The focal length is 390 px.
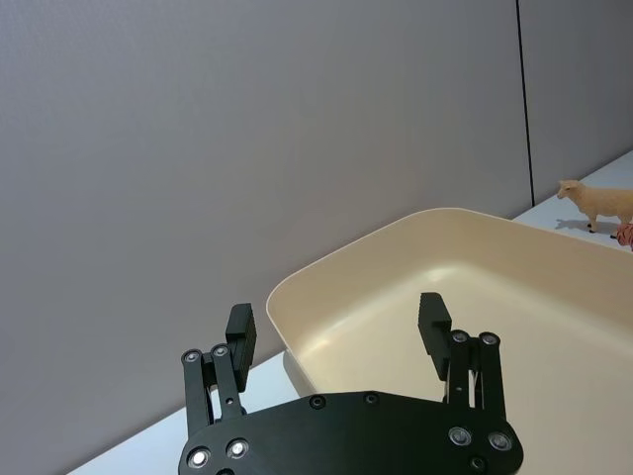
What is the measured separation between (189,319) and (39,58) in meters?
0.243

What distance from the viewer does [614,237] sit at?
0.442 m

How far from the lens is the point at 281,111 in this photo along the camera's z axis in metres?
0.367

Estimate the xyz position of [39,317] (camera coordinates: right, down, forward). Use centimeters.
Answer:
(-22.8, 6.4, 31.7)

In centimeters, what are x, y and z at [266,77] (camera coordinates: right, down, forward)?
(-4.4, -14.7, 35.2)

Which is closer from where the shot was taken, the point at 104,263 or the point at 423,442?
the point at 423,442

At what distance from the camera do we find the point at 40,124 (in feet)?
0.928

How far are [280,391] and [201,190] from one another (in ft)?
0.687

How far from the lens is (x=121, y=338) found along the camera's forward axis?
1.161 ft

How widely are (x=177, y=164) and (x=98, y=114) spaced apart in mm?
69

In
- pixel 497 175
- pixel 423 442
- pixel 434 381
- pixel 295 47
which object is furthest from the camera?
pixel 497 175

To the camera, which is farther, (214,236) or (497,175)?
(497,175)

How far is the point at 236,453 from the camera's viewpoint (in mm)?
113

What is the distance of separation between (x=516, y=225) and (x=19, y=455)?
19.54 inches

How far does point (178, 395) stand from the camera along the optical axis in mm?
396

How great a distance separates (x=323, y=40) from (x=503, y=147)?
297mm

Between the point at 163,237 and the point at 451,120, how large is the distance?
35.2 centimetres

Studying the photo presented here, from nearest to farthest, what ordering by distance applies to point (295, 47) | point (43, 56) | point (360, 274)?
1. point (43, 56)
2. point (295, 47)
3. point (360, 274)

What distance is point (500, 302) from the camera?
39.0cm

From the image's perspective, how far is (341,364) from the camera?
1.192ft

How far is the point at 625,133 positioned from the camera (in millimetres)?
655

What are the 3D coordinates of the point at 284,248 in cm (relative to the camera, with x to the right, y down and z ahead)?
(-3.3, 1.0, 40.8)
